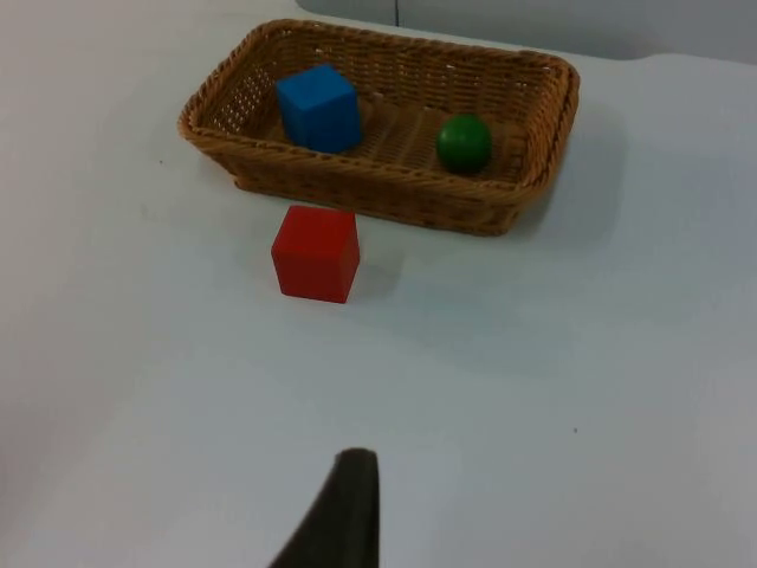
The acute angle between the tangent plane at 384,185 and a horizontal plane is 64 degrees.
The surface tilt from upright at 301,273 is 2 degrees.
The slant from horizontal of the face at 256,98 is 68 degrees.
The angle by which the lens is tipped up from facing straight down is 42 degrees.
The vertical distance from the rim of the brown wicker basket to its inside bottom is 5 cm.
